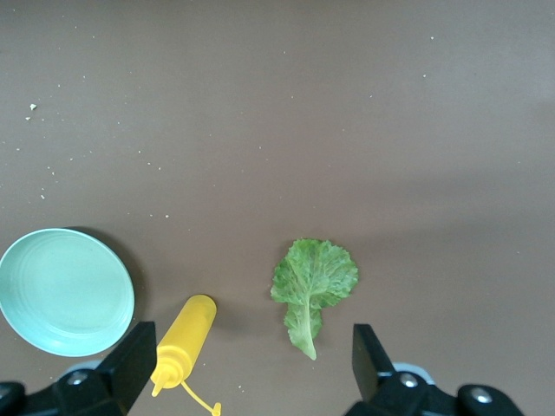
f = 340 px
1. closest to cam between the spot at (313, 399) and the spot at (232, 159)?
spot at (232, 159)
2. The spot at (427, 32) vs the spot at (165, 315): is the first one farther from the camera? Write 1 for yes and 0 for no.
0
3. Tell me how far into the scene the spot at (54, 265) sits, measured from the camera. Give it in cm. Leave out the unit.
48.7
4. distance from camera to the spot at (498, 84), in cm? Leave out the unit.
42.8
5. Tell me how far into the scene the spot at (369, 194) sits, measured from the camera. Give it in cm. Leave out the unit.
46.0
